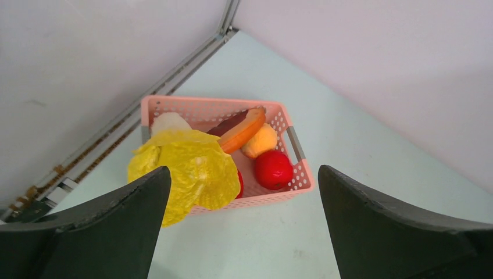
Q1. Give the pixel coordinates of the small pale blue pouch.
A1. I can't answer that: there isn't a small pale blue pouch in the photo.

